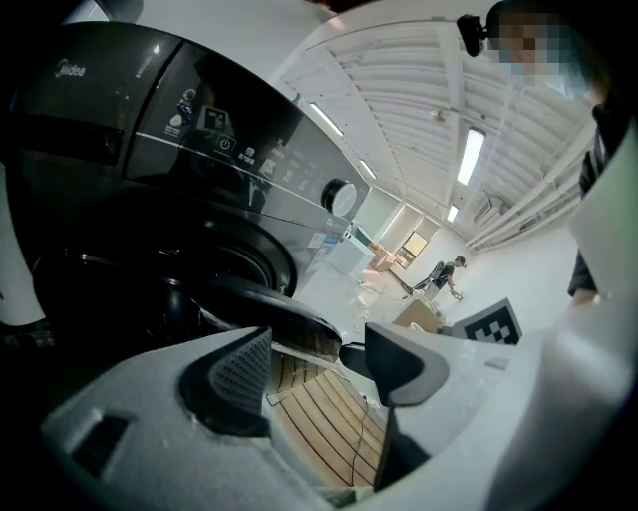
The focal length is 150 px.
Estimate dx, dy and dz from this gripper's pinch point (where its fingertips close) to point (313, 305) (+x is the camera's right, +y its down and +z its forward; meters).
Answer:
(-0.068, 0.578, 1.580)

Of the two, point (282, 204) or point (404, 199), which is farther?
point (404, 199)

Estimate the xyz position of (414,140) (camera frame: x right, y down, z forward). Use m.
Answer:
(1.853, -2.165, 2.236)

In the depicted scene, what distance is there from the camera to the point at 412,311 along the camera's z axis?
1958mm

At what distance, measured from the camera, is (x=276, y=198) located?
189mm

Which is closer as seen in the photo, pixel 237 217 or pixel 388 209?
pixel 237 217

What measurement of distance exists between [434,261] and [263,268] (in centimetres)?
579.1

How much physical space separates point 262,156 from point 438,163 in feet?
12.156

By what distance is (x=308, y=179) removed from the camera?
201 mm

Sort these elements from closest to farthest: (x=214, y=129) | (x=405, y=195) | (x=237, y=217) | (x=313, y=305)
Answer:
(x=214, y=129)
(x=237, y=217)
(x=313, y=305)
(x=405, y=195)

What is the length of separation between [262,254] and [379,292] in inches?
131.60

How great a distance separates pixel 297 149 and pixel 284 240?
0.452 feet

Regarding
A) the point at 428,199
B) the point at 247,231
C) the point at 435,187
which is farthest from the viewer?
the point at 428,199

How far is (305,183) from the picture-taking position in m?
0.202

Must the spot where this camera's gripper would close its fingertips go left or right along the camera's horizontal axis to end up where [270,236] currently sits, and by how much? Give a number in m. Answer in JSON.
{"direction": "left", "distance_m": 0.081}

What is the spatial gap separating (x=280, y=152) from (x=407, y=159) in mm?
4237

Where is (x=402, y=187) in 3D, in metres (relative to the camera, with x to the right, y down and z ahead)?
(2.962, -2.289, 4.710)

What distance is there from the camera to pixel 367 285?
3113 mm

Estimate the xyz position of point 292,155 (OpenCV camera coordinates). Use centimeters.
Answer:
(-3.2, -11.8, 16.4)

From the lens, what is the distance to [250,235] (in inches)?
7.99

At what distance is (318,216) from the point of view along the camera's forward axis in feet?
0.856

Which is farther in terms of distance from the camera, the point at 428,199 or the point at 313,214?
the point at 428,199

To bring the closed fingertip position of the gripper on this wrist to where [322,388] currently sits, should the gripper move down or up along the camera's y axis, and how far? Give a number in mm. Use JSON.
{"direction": "down", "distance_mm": 866}

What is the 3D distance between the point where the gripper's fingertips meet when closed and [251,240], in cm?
16.3

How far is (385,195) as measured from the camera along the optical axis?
5509mm

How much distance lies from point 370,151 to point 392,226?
2.800 metres

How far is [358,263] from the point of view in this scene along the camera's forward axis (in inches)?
112.26
